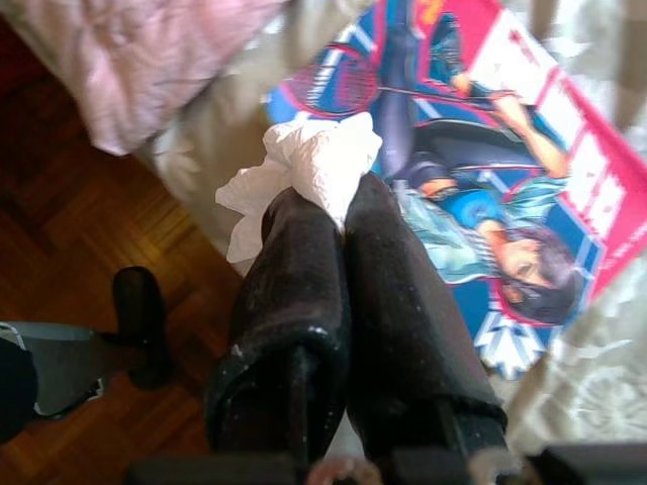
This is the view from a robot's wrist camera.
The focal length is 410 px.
### Find the distance between the spot at [462, 439] and the camera.
Roughly 6.3 cm from the viewpoint.

### Find the distance between the spot at [224, 117] and the camera.
Roughly 24.3 cm from the viewpoint.

### Find the distance between the spot at [445, 15] and the camera.
Roughly 22.7 cm from the viewpoint.

### Find the distance between the spot at [511, 377] and the camera.
Roughly 23.0 cm from the viewpoint.

